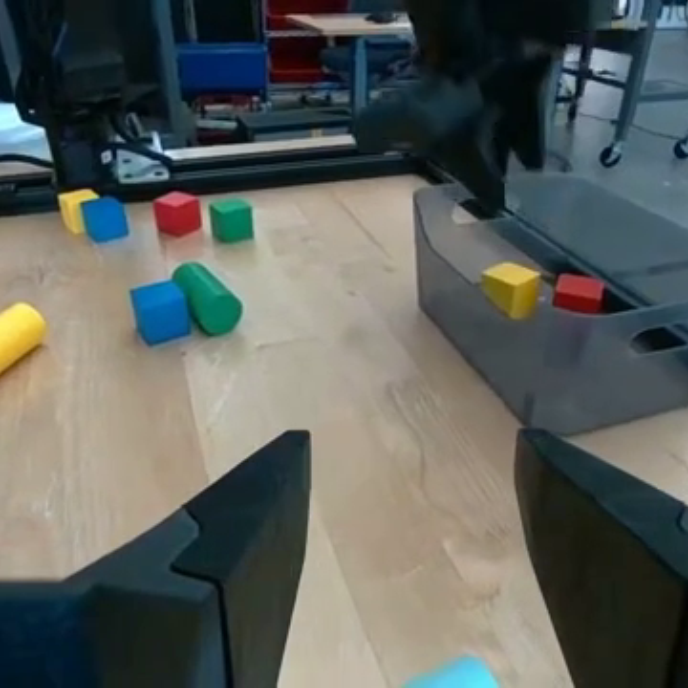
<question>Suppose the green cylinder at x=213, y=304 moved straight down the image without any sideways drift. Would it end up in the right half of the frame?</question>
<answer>no</answer>
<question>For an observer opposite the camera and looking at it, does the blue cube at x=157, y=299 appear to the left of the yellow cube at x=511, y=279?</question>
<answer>no</answer>
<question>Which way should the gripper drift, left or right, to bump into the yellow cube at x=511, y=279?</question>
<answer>right</answer>
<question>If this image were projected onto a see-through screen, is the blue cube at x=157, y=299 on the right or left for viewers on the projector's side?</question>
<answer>left</answer>
